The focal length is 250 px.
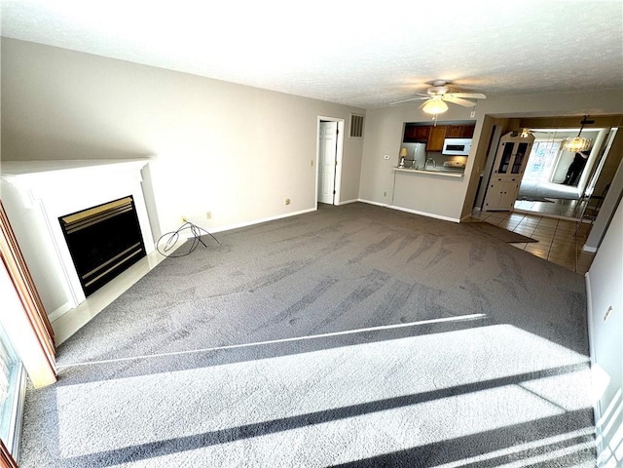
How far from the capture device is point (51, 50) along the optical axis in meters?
2.39

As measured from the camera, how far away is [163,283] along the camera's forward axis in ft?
9.19

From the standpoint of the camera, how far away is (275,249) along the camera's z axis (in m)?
3.76

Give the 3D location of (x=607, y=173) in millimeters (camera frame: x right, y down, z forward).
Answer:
(7351, -1509, 6109)

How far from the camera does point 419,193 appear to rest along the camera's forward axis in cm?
579

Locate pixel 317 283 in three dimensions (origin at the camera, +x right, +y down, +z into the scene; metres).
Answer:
(0.07, 0.58, 2.90)

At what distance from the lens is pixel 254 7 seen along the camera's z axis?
1.62m

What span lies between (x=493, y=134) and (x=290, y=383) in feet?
23.2

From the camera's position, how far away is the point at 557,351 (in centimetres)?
203

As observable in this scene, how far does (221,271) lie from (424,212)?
4776 mm

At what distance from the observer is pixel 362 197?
22.7 ft

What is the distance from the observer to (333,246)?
3.94 metres

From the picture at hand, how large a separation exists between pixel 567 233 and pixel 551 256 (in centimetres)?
182

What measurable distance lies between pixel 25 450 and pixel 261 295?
5.64 ft

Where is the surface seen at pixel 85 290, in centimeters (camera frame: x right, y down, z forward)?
(-225, 56, 245)

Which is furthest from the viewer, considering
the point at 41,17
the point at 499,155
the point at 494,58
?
the point at 499,155

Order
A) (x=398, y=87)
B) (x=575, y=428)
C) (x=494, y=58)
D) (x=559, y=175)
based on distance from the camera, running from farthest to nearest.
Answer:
(x=559, y=175), (x=398, y=87), (x=494, y=58), (x=575, y=428)

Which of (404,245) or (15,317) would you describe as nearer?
(15,317)

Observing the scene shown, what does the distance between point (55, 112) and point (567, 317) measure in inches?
218

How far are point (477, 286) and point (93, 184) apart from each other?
14.3ft

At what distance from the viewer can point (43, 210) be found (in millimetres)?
2008

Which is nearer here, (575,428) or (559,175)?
(575,428)
